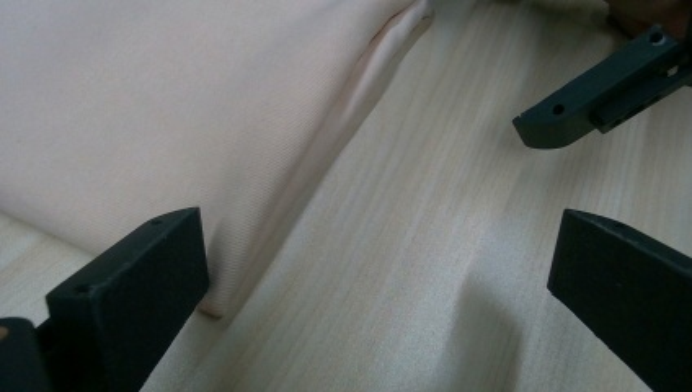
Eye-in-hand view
**Question:** Estimate the distance that separates the spot at 550,260 and the spot at 616,54. (in mm) Roughly is fine. Don't use digits.
**Answer:** sixty-three millimetres

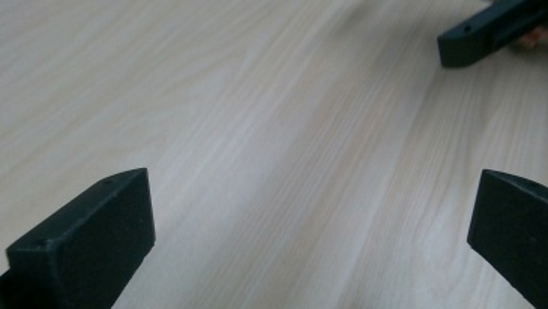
**Question:** Estimate the distance that separates the spot at 274,198 and the spot at 380,230. (in mm) Roughly is fine. Don't use digits.
**Answer:** fifty-six millimetres

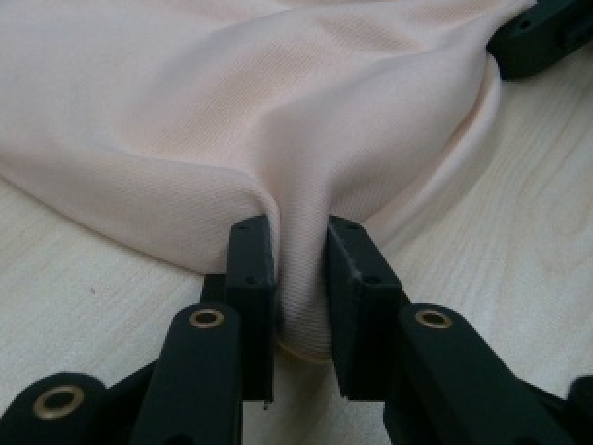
**Question:** Estimate the distance that separates the spot at 288,259 and the spot at 555,164. (in mm) Roughly is fine. Don't use digits.
**Answer:** one hundred three millimetres

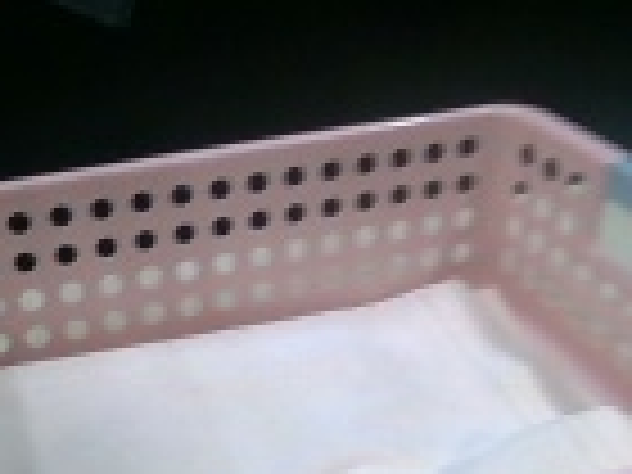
**Question:** Estimate the distance that separates the spot at 223,313 and the spot at 539,200. (in mm) Roughly is fine. Don't use digits.
**Answer:** one hundred thirty-two millimetres

